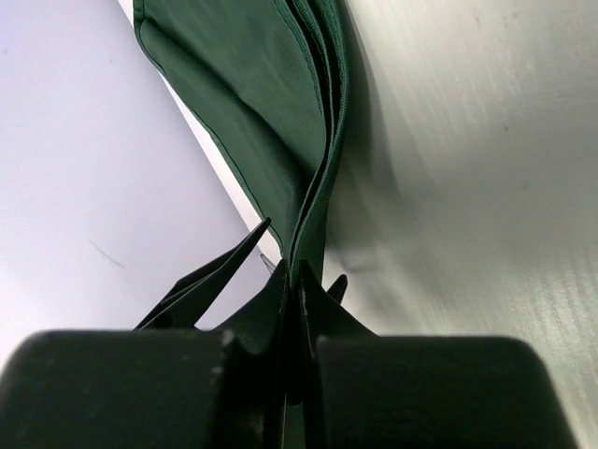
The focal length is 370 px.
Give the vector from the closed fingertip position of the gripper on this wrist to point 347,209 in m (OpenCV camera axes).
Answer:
(0.024, -0.025, 0.017)

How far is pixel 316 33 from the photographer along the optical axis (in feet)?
0.357

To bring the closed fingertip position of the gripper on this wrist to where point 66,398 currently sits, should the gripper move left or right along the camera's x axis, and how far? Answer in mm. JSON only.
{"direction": "left", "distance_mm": 16}

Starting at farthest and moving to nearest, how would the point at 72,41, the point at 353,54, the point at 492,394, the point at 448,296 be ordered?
the point at 72,41
the point at 448,296
the point at 353,54
the point at 492,394

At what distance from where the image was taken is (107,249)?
0.589 meters

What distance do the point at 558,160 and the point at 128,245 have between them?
2.067 feet

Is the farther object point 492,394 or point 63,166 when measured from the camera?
point 63,166

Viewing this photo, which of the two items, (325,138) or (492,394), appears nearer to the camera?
(492,394)

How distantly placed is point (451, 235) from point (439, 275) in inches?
0.96

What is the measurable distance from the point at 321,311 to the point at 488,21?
0.069 metres

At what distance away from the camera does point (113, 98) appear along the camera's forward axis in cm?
56.0

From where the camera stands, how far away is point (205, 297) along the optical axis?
19.1 centimetres

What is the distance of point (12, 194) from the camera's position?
533 millimetres

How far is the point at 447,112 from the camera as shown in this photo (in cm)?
8.0

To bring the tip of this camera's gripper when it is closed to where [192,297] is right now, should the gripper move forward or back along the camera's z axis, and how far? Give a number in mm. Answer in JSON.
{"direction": "forward", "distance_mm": 38}

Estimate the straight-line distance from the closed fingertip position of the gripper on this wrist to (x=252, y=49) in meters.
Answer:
0.097

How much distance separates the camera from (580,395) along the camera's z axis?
9.2 cm

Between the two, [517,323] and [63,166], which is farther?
[63,166]

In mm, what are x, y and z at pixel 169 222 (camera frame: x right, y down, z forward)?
(-221, -3, 617)

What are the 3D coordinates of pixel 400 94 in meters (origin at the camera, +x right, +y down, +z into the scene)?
(0.025, -0.032, 0.091)

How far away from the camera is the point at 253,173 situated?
25.9 cm

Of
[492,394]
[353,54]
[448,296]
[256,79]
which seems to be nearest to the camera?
[492,394]

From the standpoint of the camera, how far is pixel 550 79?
0.186ft

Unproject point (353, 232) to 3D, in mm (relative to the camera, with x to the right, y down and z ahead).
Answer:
(25, 4, 175)

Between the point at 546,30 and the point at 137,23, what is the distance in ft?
1.015

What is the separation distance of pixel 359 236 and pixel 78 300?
1.887 ft

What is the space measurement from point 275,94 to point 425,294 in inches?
4.21
